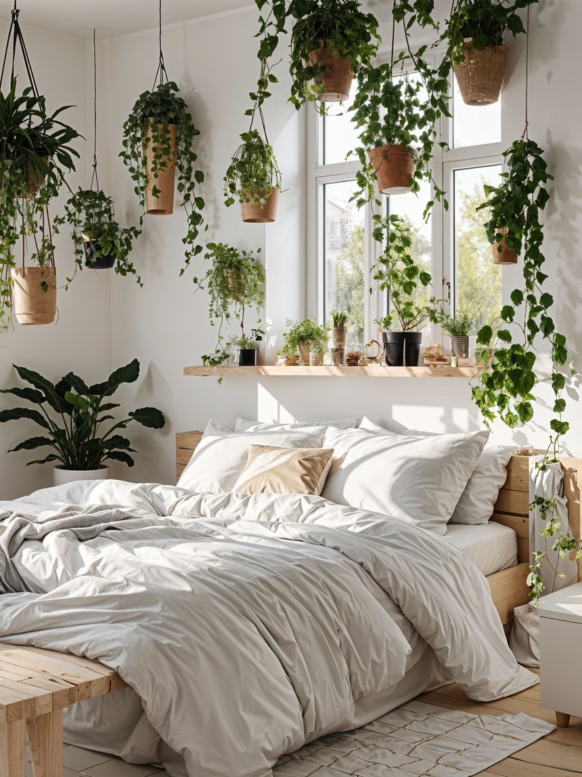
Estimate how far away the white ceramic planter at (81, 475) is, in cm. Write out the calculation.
Endpoints: (53, 476), (109, 476)
Real size ≈ 32.0 cm
Size in pixels = 109 - 53 = 56 px
Focal length ≈ 970 px
Distance = focal length * real size / size in pixels = 970 * 32.0 / 56 = 554.3 cm
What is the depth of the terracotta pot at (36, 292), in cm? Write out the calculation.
Endpoints: (33, 266), (33, 325)
Real size ≈ 25.7 cm
Size in pixels = 325 - 266 = 59 px
Distance = focal length * real size / size in pixels = 970 * 25.7 / 59 = 422.5 cm
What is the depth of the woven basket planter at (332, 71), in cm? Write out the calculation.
Endpoints: (328, 46), (328, 103)
Real size ≈ 24.5 cm
Size in pixels = 103 - 46 = 57 px
Distance = focal length * real size / size in pixels = 970 * 24.5 / 57 = 416.9 cm
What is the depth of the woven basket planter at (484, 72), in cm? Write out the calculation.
Endpoints: (469, 40), (469, 105)
Real size ≈ 28.3 cm
Size in pixels = 105 - 40 = 65 px
Distance = focal length * real size / size in pixels = 970 * 28.3 / 65 = 422.3 cm
